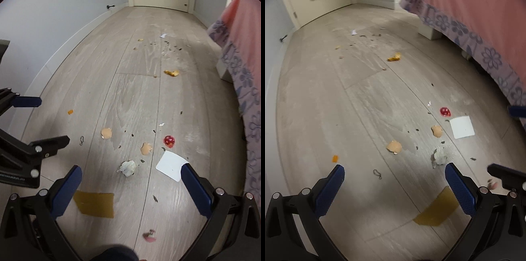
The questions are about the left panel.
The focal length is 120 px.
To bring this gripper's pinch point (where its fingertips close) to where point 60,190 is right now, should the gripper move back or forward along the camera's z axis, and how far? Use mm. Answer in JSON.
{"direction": "back", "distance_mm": 55}

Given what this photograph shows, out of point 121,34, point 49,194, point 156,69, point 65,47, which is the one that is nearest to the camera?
point 49,194

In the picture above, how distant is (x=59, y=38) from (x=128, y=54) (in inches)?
15.50

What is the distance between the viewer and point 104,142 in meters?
0.33

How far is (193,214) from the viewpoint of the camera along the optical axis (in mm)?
234

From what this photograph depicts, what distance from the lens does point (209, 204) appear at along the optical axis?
6.2cm

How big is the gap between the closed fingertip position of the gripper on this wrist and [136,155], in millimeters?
184

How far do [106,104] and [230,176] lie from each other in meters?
0.45

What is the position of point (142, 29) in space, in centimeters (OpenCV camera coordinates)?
(7.6, -67.5, 61.1)

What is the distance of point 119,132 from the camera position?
1.109ft

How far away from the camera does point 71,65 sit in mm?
488

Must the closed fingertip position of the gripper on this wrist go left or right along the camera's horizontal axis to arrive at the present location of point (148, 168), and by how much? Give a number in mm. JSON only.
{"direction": "right", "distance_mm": 43}

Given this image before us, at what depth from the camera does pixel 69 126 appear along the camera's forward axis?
35.7 centimetres

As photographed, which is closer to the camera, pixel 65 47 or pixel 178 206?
pixel 178 206

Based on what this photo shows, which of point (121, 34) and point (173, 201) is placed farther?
point (121, 34)

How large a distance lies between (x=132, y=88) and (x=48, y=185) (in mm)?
418

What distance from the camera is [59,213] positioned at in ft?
0.21

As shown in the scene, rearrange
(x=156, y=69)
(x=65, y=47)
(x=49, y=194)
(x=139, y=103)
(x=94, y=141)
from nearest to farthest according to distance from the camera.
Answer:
(x=49, y=194) → (x=94, y=141) → (x=139, y=103) → (x=156, y=69) → (x=65, y=47)

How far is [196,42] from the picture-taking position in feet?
1.78

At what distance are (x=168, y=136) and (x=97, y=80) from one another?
32.3cm

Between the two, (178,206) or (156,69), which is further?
(156,69)

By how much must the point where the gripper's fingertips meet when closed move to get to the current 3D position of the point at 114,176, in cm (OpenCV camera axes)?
(-4.1, 7.6, 16.5)

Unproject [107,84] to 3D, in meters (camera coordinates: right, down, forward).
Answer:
(-0.080, -0.164, 0.412)

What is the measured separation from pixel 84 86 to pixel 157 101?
27.2 centimetres

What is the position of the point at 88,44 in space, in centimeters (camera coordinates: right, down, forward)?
(-24.8, -51.5, 56.7)

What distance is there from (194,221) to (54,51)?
0.87 m

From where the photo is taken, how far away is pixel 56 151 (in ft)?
0.38
